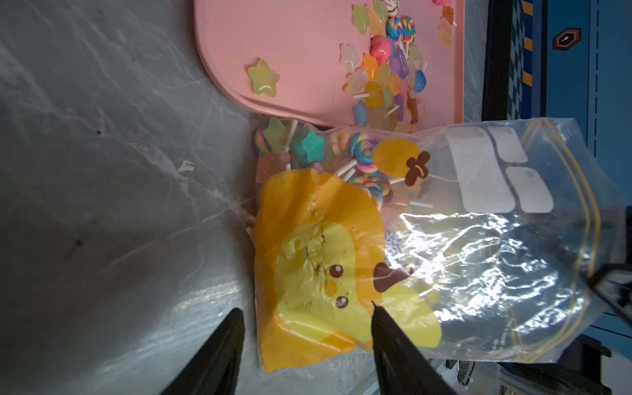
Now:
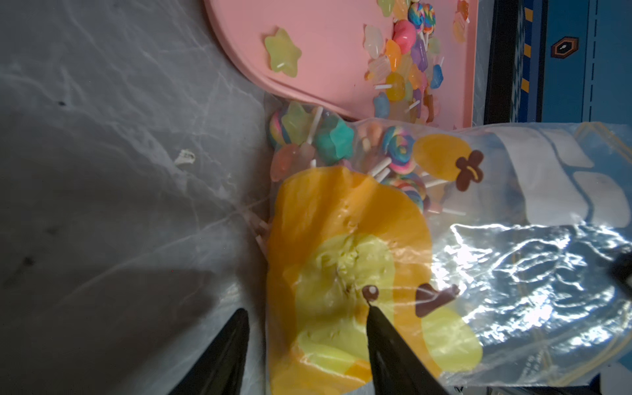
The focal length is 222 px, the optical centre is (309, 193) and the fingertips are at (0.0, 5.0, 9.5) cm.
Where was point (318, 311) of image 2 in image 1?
[293, 285]
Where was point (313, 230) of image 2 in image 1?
[287, 220]
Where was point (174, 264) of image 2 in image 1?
[180, 248]
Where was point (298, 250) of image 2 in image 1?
[275, 236]
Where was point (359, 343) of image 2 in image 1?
[328, 313]
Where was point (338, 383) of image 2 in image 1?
[317, 350]
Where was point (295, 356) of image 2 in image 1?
[277, 323]
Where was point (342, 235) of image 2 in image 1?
[310, 223]
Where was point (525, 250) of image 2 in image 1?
[469, 236]
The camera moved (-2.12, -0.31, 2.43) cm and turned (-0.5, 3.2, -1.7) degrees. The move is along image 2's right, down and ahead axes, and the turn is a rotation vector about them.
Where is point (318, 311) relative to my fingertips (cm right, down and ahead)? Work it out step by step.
Match in image 1: (293, 285)
Lens distortion: small
Without the rotation = (293, 285) rotated by (0.5, -3.2, 1.7) degrees = (278, 283)
Shift in x = 278 - 318 = -40 px
Pixels from centre = 278 - 309 = -31 px
Depth = (focal length * move right - pixels from centre * move ahead) / shift = (222 * (-2.12) - (-31) * 2.43) / (-40) = (-470.64 - (-75.33)) / (-40) = -395.31 / (-40) = 9.9 cm
Right of the camera ≈ 0.4 cm
Down from the camera ≈ 4.9 cm
Offset = (right, down, depth) - fingertips = (0.4, 4.9, 9.9) - (0.0, 5.0, 9.5) = (0.4, -0.1, 0.4) cm
Between the fingers? yes
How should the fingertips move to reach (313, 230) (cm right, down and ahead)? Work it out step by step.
Match in image 1: (287, 220)
Lens distortion: small
Without the rotation = (287, 220) rotated by (0.5, -3.2, 1.7) degrees = (274, 217)
Shift in x = 274 - 313 = -39 px
Pixels from centre = 274 - 309 = -35 px
Depth = (focal length * move right - pixels from centre * move ahead) / shift = (222 * (-2.12) - (-35) * 2.43) / (-39) = (-470.64 - (-85.05)) / (-39) = -385.59 / (-39) = 9.9 cm
Right of the camera ≈ 0.2 cm
Down from the camera ≈ 1.5 cm
Offset = (right, down, depth) - fingertips = (0.2, 1.5, 9.9) - (0.0, 5.0, 9.5) = (0.2, -3.5, 0.4) cm
Between the fingers? no
